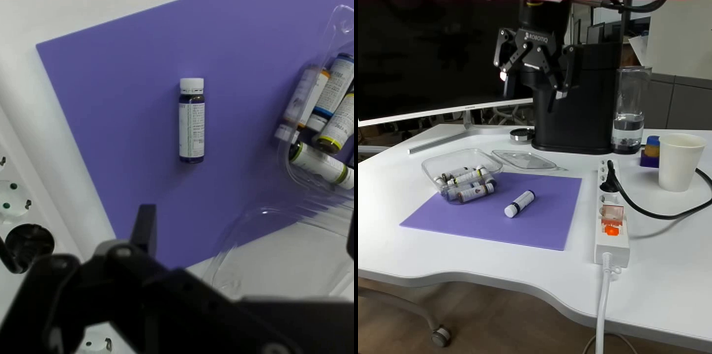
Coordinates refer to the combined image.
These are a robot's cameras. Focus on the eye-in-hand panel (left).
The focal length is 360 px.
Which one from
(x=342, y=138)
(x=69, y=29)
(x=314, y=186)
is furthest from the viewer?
(x=314, y=186)

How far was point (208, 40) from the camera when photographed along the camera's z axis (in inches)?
13.25

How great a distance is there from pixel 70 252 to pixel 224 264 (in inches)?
6.65

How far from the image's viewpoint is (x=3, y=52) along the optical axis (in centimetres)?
30.6

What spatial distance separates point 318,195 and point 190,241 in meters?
0.156

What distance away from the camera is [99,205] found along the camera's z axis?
1.180 ft

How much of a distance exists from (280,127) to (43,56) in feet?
0.761

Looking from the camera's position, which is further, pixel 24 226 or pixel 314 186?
pixel 314 186

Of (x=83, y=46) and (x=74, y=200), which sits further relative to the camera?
(x=74, y=200)

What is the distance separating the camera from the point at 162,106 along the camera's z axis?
345mm

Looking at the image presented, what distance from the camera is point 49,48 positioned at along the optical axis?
1.021ft

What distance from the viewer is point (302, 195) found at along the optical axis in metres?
0.405

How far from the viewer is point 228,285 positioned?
1.370ft

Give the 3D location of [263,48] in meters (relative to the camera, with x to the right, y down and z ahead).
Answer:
(0.084, -0.125, 0.349)

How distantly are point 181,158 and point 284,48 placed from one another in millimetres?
150

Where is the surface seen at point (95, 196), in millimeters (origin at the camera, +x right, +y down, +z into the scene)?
(-80, 19, 356)

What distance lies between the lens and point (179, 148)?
34.7 centimetres
